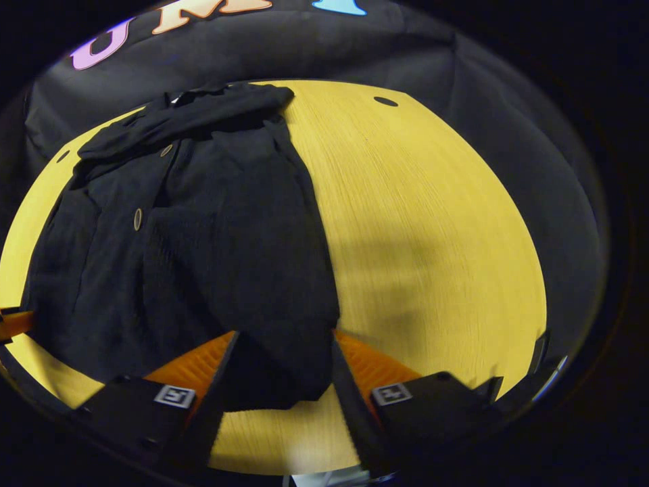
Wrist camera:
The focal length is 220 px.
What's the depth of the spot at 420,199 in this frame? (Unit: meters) Approximately 0.231 meters.
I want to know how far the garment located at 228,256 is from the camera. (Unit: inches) About 6.3 inches.
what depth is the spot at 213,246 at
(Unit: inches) Maybe 6.4 inches.
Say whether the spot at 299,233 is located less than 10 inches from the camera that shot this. yes
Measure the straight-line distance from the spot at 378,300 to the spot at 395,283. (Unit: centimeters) Estimated: 2.3 centimeters.
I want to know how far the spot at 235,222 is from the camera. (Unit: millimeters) Estimated at 172 millimeters.
